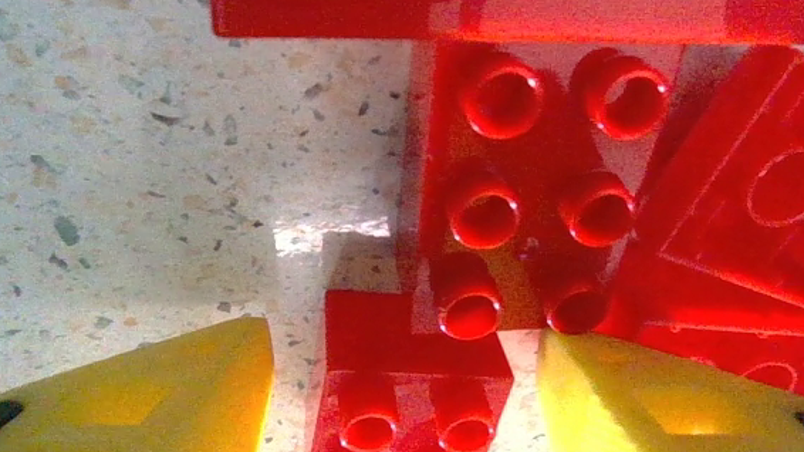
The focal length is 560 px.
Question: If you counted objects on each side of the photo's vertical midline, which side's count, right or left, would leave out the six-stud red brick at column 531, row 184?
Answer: Left

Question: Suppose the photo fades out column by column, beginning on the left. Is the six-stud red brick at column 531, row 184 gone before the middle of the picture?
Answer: No

